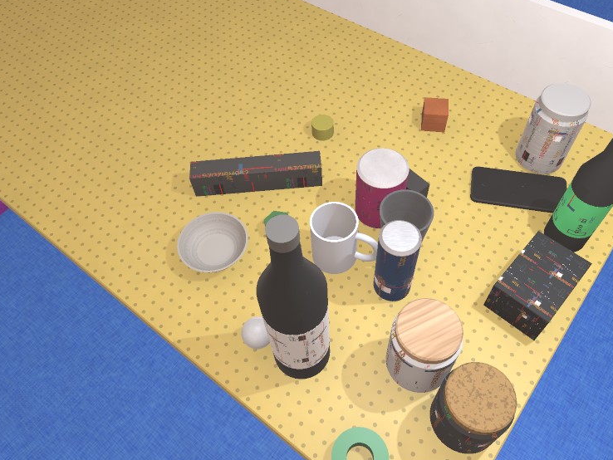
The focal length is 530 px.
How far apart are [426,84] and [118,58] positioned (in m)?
0.623

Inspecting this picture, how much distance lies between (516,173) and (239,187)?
45.0 centimetres

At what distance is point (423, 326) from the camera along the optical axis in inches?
23.74

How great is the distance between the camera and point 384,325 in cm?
73.0

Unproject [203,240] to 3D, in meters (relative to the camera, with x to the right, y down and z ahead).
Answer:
(-0.160, 0.016, 0.818)

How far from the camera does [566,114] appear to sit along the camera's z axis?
75.0 cm

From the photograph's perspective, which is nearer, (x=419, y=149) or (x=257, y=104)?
(x=419, y=149)

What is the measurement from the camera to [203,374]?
1.330m

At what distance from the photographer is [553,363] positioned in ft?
4.264

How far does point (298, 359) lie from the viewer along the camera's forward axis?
634mm

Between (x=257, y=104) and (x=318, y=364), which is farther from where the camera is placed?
(x=257, y=104)

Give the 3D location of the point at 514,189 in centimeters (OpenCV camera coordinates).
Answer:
(33.1, -6.4, 83.6)

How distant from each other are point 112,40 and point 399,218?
0.750m

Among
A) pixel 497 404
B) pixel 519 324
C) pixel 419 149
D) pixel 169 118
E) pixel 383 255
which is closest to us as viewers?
pixel 497 404

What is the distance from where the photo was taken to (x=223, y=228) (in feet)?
2.699

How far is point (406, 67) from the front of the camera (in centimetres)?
102.0

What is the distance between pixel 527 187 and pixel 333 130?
1.096ft

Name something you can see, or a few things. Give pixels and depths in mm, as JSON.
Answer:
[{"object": "cube", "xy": [434, 115], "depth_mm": 892}, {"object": "jar", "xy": [552, 128], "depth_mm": 773}, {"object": "bottle", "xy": [595, 188], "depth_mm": 663}, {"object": "box", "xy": [536, 285], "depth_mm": 685}]
